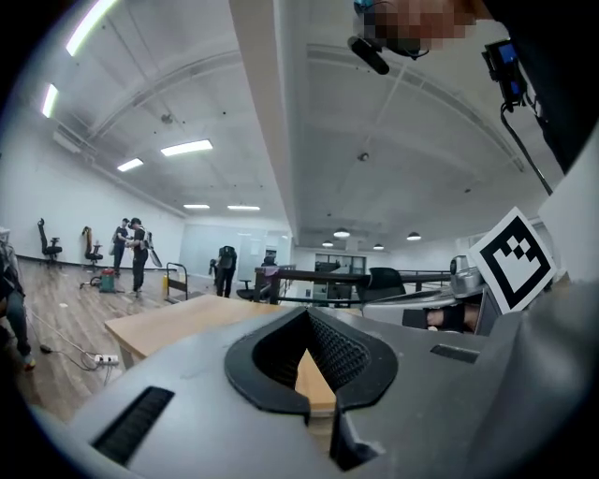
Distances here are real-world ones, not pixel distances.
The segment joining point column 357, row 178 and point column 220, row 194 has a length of 17.4 feet.
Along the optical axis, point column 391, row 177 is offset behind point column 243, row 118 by 3.8 feet.
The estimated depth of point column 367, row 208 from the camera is 16.9 feet.
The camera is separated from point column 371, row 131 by 7.3 feet.
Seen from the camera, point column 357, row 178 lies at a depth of 11.9 feet.
